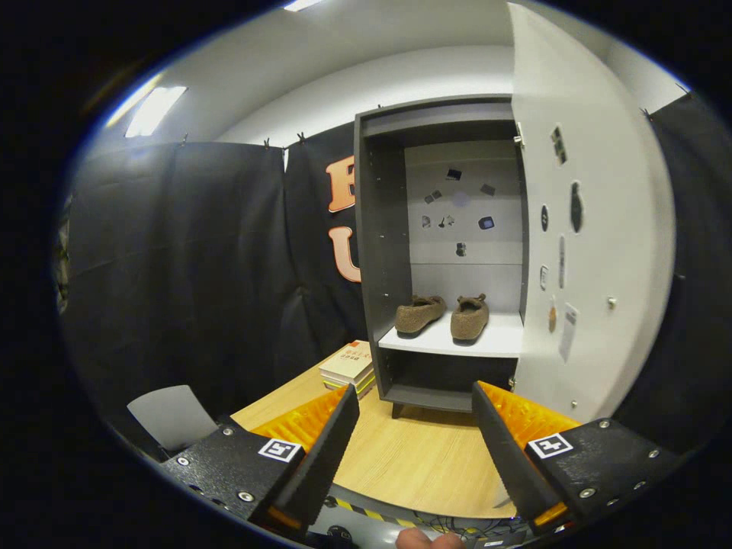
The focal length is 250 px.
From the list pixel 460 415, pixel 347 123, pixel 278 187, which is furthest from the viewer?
pixel 278 187

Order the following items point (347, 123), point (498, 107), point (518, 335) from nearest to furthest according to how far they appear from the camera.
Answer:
point (498, 107) → point (518, 335) → point (347, 123)

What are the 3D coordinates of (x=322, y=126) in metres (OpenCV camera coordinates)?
(-0.300, -0.970, 1.185)

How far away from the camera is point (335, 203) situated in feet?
3.702

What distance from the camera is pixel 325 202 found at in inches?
45.76

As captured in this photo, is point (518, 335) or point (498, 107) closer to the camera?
point (498, 107)

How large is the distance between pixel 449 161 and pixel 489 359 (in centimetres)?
71.9

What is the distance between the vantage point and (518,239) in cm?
60.0

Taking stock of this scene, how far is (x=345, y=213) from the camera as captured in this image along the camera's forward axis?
1.105m

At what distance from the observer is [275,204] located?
4.162ft

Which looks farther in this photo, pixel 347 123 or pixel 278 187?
pixel 278 187

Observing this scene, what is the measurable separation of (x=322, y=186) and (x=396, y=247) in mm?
716

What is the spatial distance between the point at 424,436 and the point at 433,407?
120mm

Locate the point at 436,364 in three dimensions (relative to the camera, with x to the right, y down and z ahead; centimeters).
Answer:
(20.5, 31.5, 68.8)

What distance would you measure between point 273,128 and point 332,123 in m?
0.584

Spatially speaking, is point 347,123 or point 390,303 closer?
point 390,303

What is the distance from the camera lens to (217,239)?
1025 millimetres

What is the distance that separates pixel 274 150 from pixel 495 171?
126.9 centimetres

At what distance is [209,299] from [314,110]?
1.339 meters

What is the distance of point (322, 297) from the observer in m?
1.253

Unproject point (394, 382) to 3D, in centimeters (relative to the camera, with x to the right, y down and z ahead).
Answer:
(6.8, 33.9, 62.4)

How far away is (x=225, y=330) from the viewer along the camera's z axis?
100.9 cm

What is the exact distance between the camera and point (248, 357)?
1069mm
